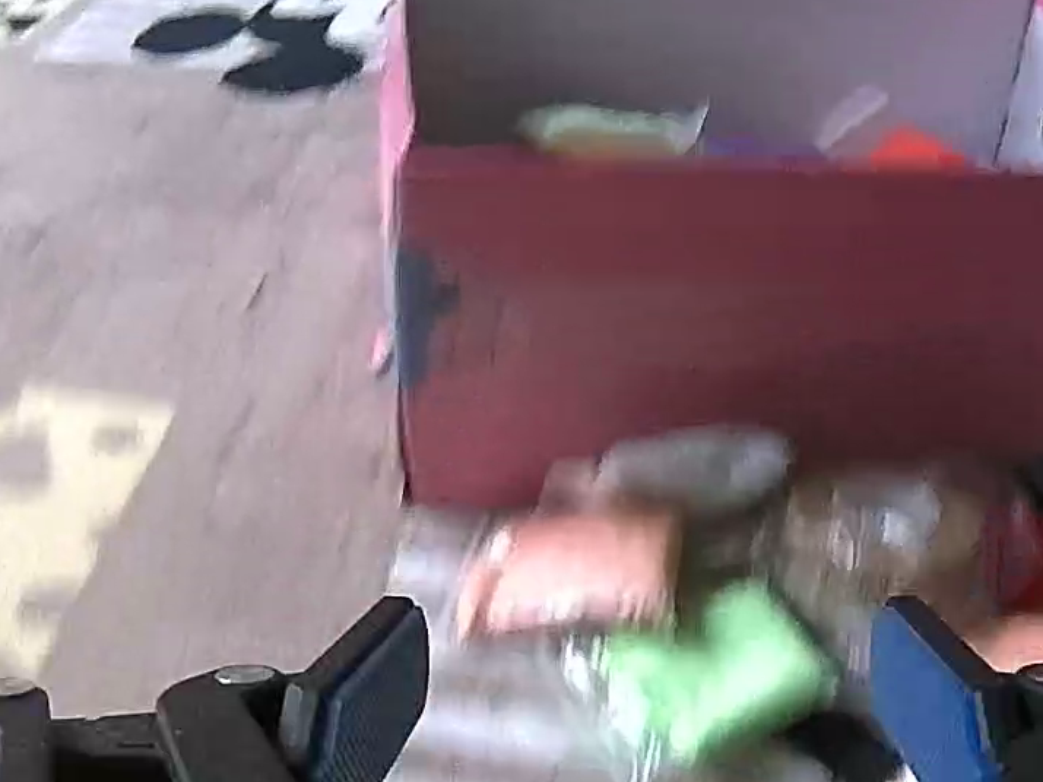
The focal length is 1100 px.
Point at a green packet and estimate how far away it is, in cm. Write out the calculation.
Position in the image: (735, 671)
Endpoints: (602, 724), (809, 628)
Apparent size = sqrt((809 - 602)^2 + (724 - 628)^2) = 228 px
Real size: about 5.3 cm
Distance = focal length * real size / apparent size = 1100 * 5.3 / 228 = 25.6 cm
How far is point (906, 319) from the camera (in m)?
0.277
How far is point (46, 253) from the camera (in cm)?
36.7
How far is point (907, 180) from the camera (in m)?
0.253
